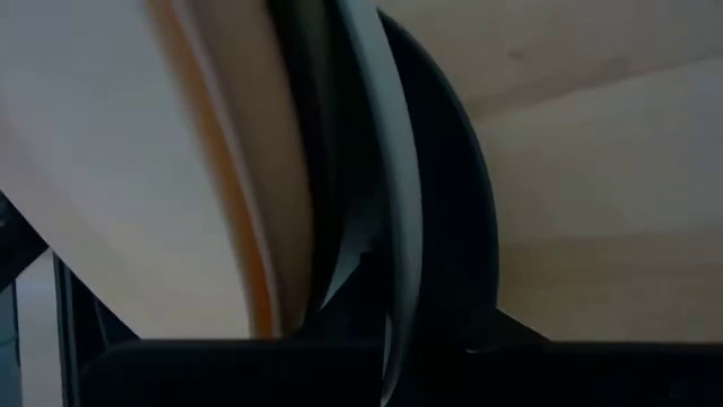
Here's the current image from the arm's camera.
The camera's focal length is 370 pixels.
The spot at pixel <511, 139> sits 0.124 meters from the camera.
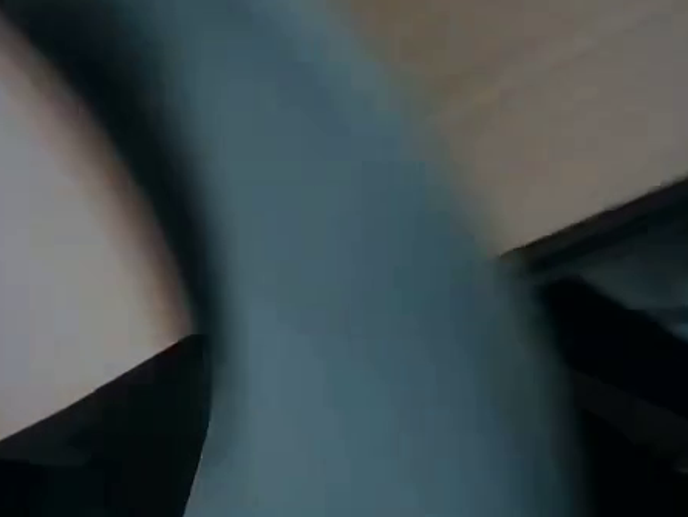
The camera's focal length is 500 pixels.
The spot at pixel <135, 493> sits 0.064 meters from the camera.
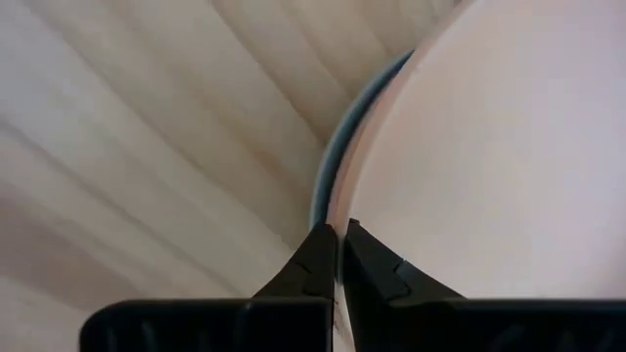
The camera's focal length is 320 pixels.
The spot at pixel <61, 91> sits 0.127 meters from the camera.
